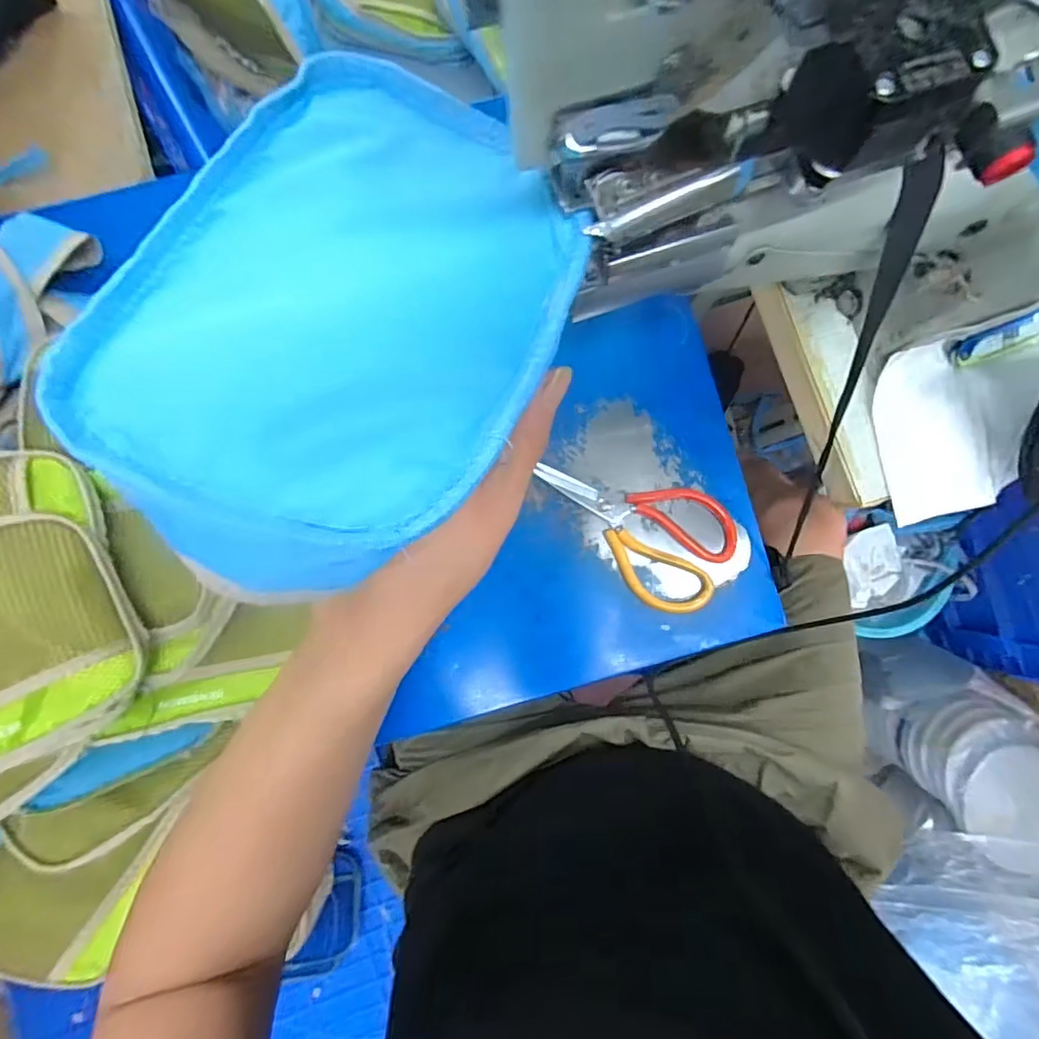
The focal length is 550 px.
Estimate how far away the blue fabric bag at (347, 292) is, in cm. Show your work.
Endpoints: (506, 130), (161, 538)
Physical size ≈ 21.5 cm
Size in the image = √((506 − 161)² + (538 − 130)²) = 534 px
Depth = focal length × physical size ÷ size in the image = 550 × 21.5 ÷ 534 = 22.1 cm
